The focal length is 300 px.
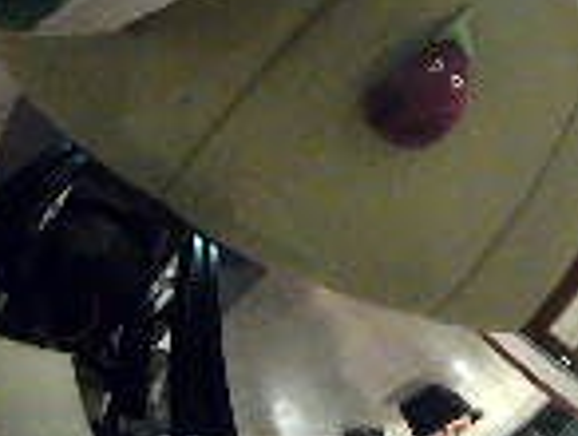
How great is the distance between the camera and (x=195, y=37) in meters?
0.272

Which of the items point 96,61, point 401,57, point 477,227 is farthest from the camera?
point 477,227

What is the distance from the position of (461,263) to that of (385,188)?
285 mm

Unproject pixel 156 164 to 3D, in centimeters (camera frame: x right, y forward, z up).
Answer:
(-15.6, 34.7, 5.0)

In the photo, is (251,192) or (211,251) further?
(211,251)

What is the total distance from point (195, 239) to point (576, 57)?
2.707 feet

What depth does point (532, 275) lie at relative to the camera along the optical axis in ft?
2.330

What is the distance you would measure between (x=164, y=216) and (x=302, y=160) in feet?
0.905

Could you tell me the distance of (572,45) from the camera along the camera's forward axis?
1.154 ft

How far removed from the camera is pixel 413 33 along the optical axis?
11.75 inches

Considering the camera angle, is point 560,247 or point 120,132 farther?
point 560,247

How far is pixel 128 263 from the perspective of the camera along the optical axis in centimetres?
53.9

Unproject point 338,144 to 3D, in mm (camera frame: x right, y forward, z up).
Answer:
(61, 367, 89)

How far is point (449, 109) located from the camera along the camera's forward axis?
259 millimetres

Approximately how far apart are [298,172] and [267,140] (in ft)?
0.192

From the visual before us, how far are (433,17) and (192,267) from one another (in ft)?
1.612

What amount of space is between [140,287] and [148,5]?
49.5cm

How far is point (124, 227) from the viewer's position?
505mm

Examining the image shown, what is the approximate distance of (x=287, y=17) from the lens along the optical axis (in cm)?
27.1

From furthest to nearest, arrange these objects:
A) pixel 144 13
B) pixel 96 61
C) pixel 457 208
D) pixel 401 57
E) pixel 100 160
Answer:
pixel 457 208 → pixel 100 160 → pixel 401 57 → pixel 96 61 → pixel 144 13

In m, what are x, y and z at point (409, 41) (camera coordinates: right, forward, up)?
(0.151, 0.304, 0.213)

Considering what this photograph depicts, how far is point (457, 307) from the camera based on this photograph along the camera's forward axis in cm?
64.9

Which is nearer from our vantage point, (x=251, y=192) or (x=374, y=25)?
(x=374, y=25)
